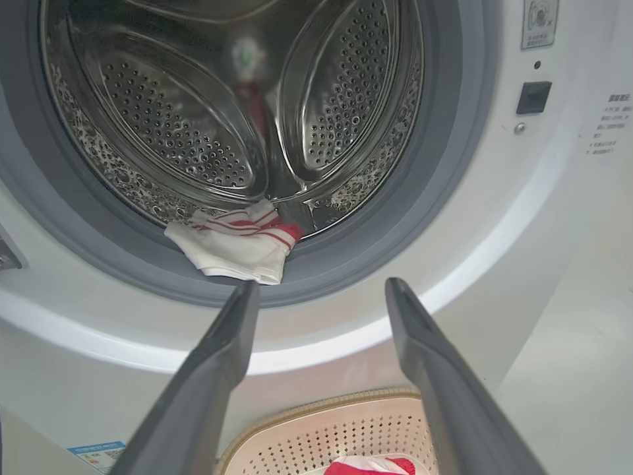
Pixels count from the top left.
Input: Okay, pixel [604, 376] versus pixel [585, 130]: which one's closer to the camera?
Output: pixel [585, 130]
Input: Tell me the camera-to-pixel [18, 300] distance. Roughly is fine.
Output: 9 in
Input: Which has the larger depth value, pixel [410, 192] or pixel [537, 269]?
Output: pixel [537, 269]
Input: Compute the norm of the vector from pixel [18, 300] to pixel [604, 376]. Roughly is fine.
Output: 31 in
